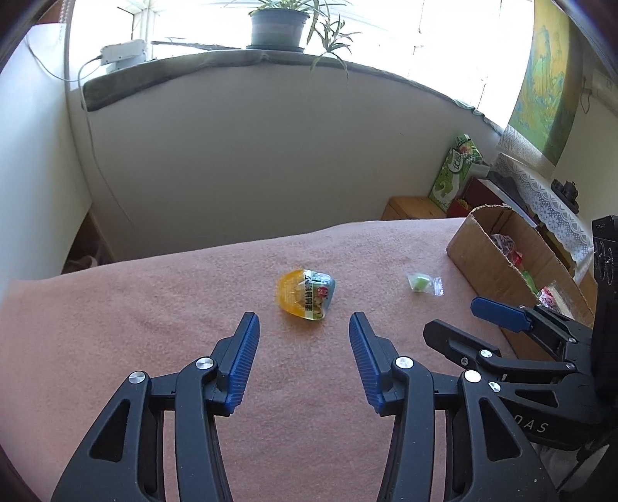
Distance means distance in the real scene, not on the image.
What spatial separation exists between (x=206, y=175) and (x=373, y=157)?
1.600ft

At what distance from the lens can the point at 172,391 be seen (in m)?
0.06

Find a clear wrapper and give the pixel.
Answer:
[423,282]

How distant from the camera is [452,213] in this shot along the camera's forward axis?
77.4 cm

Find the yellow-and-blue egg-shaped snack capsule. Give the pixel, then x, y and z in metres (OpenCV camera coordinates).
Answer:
(306,294), at (0.002, 0.028, 0.176)

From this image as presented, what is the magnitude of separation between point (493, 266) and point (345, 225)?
0.18 metres

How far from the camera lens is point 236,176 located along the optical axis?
1.859 ft

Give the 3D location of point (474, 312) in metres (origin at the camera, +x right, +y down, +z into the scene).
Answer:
(0.148, 0.049, 0.165)

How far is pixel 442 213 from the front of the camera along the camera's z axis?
2.693 feet

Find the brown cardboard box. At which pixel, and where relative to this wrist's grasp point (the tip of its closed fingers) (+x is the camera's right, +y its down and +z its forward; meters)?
(486,258), offset (0.186, -0.033, 0.060)

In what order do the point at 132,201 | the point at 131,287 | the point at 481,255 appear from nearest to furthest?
the point at 131,287
the point at 481,255
the point at 132,201

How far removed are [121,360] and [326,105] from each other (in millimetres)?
619

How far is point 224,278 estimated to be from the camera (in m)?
0.19

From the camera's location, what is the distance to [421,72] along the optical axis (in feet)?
1.62

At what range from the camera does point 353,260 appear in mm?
228

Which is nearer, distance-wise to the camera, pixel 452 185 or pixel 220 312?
pixel 220 312

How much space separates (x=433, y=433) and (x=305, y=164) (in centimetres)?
64.5

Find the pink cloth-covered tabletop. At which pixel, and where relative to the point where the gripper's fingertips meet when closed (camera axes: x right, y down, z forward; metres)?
(154, 293), offset (-0.127, -0.004, 0.040)

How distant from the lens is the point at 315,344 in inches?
6.53

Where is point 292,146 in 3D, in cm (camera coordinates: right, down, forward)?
(-3.1, -28.0, 56.0)

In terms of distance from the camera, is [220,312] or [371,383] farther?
[220,312]
